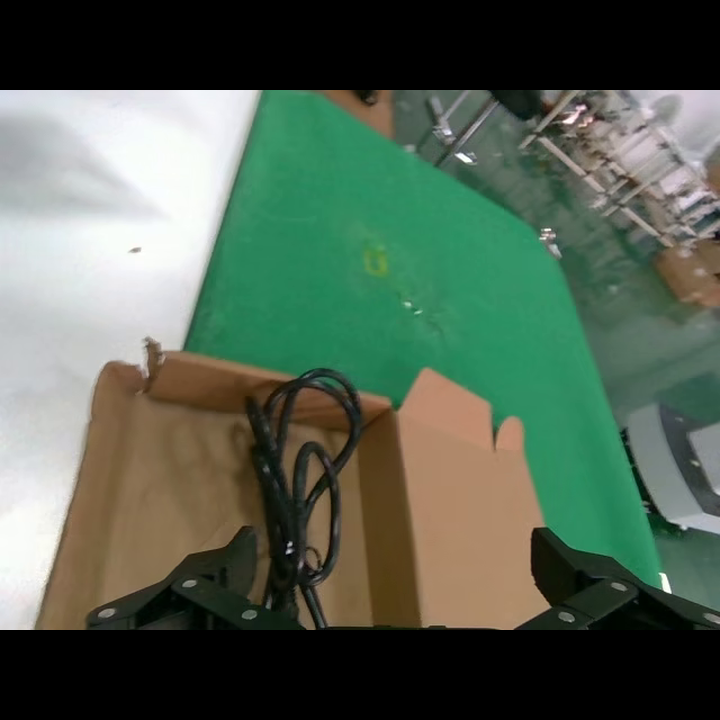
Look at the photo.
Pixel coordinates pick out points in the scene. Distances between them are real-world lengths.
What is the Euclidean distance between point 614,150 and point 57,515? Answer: 5.000 m
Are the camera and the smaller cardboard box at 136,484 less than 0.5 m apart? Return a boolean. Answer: True
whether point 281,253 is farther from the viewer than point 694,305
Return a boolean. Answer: False
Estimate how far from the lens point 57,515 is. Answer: 0.250 m
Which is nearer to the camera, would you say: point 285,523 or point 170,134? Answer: Point 285,523
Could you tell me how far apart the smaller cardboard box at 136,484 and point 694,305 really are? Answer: 5.254 m
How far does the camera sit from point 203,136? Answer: 0.475 m
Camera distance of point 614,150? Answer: 4.047 m
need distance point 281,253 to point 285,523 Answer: 0.275 m
